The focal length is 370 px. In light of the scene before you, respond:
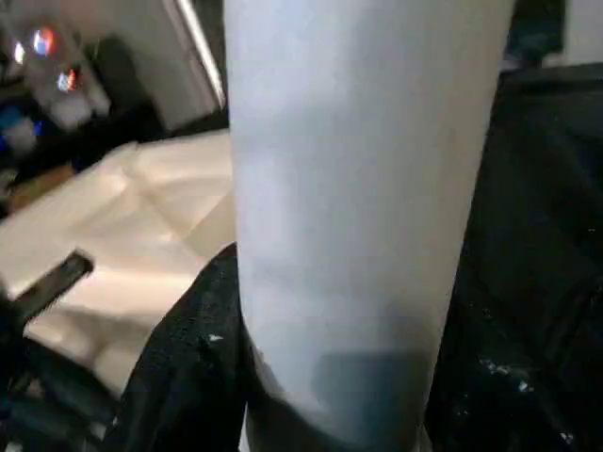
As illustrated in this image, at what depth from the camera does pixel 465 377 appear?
6.6cm

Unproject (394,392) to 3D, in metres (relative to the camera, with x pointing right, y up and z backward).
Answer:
(0.017, -0.030, -0.067)

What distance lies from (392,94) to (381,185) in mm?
12

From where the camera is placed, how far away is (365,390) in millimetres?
66

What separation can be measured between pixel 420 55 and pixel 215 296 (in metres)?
0.056

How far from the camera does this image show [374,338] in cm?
6.1

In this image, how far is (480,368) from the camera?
0.208ft

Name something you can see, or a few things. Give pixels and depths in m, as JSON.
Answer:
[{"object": "tube", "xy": [357, 188], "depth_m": 0.050}]

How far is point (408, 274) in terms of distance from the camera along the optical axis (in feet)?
0.185

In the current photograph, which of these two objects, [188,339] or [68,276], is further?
[68,276]

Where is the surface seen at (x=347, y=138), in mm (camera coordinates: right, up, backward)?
(6, 11, -47)

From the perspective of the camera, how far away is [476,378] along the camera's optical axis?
0.064 metres

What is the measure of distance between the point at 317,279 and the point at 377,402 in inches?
1.12

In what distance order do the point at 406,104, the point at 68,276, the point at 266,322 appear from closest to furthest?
the point at 406,104
the point at 266,322
the point at 68,276

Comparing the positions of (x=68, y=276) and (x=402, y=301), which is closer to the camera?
(x=402, y=301)

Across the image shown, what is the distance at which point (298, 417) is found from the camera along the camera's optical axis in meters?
0.071

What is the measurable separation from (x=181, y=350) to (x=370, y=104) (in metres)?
0.050

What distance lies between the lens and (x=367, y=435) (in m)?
0.071
